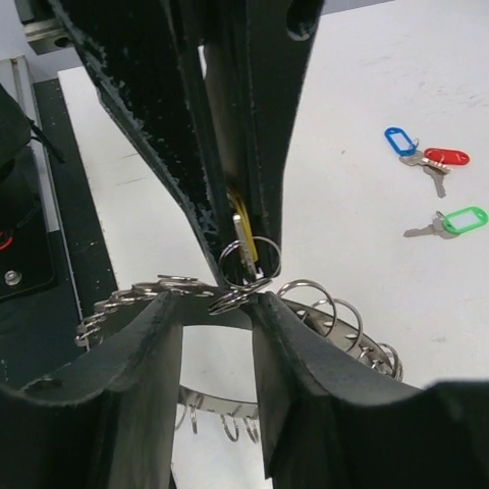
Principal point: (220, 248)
Q1. xyz of the green-tagged key relative to the camera, in centimeters, axes x right, y down, z forward.
A1. (23.7, -2.7, 42.0)

Q2. how far away is the black strip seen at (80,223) from the gripper's fingertips in x, y and z? use centimeters and camera axes x right, y down, z forward, measuring from the fingertips.
A2. (-13.8, -4.2, 28.9)

